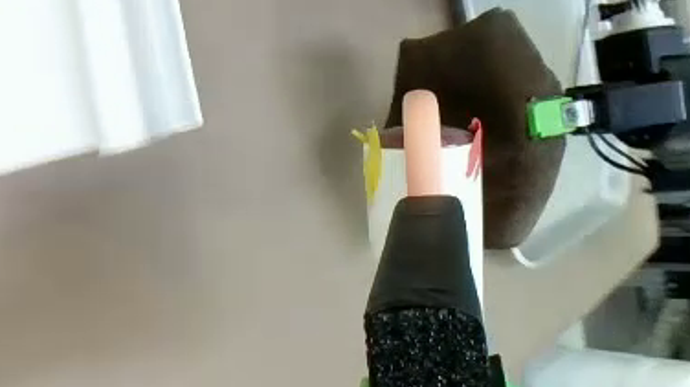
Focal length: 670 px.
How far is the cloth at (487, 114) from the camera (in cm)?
44.4
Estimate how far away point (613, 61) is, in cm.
47.2
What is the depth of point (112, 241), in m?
0.377
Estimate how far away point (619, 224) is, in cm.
85.4
